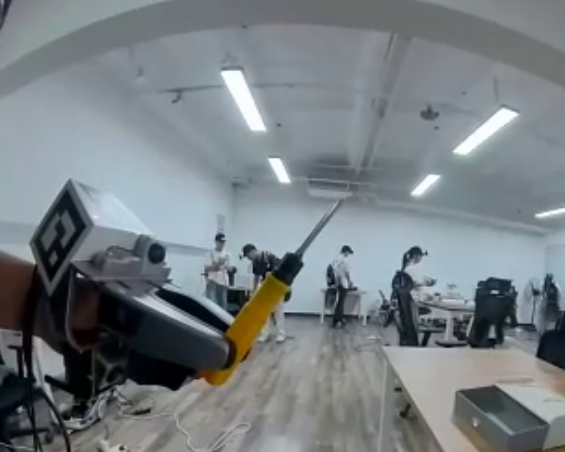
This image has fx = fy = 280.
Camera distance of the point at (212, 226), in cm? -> 579.2 centimeters
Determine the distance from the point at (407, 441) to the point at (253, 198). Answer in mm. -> 5727 millimeters
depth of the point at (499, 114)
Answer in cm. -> 232.7 centimeters
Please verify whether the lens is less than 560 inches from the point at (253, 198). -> yes
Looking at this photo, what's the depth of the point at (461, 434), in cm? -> 40.4 centimeters
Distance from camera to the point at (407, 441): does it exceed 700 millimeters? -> yes
